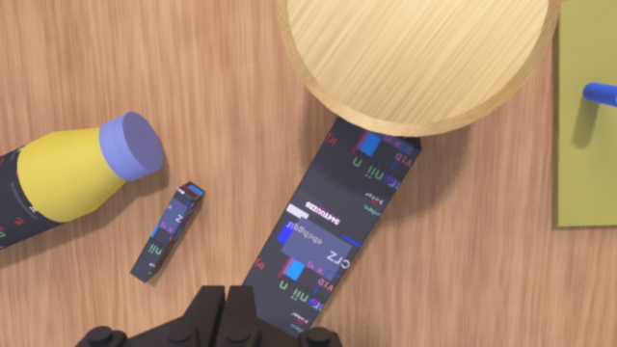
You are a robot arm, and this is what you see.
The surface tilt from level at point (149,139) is 90°.
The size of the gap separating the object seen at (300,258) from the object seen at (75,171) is 0.062 m.
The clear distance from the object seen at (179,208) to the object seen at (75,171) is 0.013 m.
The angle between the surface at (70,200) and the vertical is 50°.
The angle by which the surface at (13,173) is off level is 27°.
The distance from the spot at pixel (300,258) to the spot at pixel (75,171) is 0.109 m.
